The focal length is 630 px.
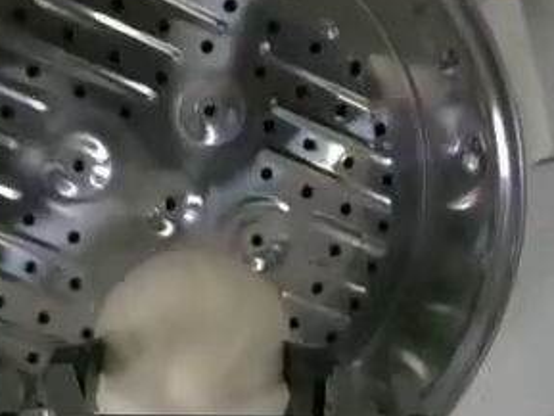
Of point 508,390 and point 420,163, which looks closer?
point 420,163

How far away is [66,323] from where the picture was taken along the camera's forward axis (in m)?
0.315

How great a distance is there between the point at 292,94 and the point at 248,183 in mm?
51

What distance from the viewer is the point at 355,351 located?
0.362 metres

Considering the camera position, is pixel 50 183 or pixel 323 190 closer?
pixel 50 183

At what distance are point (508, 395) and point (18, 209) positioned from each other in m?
0.474

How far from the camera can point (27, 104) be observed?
0.290m

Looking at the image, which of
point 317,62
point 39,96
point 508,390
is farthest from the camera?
point 508,390

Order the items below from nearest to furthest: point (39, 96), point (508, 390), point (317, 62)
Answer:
point (39, 96) → point (317, 62) → point (508, 390)

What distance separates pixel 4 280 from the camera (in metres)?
0.301

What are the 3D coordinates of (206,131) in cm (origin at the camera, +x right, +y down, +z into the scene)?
(-3.7, -3.9, 32.0)

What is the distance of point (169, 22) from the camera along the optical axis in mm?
305

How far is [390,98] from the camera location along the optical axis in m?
0.346

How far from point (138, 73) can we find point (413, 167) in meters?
0.154

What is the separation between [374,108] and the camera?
0.348m

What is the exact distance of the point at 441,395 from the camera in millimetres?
299

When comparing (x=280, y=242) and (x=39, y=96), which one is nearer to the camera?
(x=39, y=96)

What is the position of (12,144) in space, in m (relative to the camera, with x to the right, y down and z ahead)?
(-0.130, -0.031, 0.292)

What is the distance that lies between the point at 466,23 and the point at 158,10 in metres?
0.139

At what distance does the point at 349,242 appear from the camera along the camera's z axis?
35.8 cm

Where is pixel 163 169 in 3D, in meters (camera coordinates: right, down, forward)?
(-0.058, -0.020, 0.318)

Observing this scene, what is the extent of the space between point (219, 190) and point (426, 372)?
0.133m

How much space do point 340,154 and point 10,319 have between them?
19.4cm
